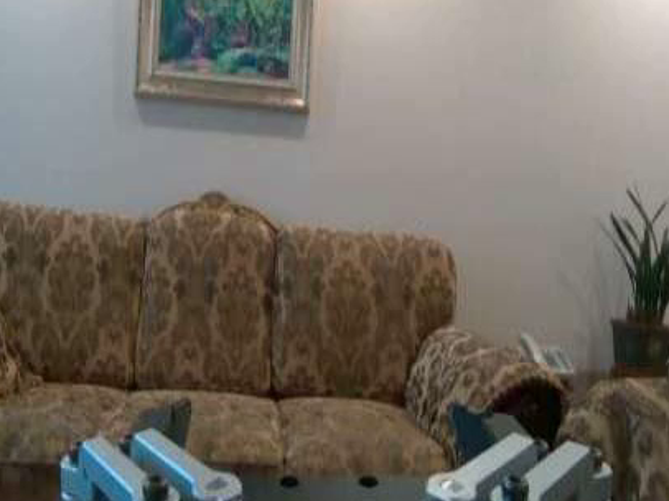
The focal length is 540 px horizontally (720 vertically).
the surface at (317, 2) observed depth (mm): 2494
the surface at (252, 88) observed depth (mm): 2467
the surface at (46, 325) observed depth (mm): 1999
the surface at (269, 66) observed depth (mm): 2479
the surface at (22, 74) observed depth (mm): 2300
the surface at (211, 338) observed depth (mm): 2114
